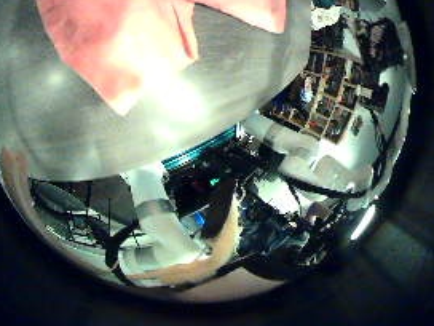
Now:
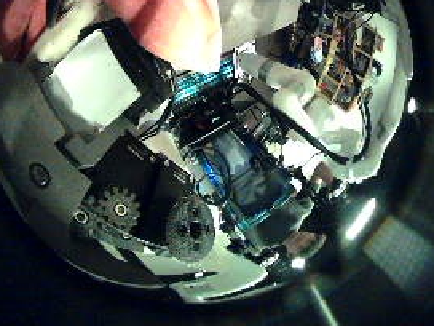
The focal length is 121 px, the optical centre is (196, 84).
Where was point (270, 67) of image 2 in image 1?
[276, 133]
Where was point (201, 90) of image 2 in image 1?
[203, 153]
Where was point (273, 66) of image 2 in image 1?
[279, 131]
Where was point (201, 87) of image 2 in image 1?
[203, 150]
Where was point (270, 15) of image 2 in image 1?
[279, 78]
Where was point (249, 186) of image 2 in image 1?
[246, 235]
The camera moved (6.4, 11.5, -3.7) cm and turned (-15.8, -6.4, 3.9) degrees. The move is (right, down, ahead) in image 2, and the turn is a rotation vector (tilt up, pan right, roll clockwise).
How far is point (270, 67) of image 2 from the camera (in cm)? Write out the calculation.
Same point in image 1: (276, 133)
Lens distortion: too large to triangulate
Estimated depth ≈ 38.8 cm
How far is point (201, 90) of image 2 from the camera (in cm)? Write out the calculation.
Same point in image 1: (203, 153)
Lens distortion: too large to triangulate
Estimated depth ≈ 51.3 cm
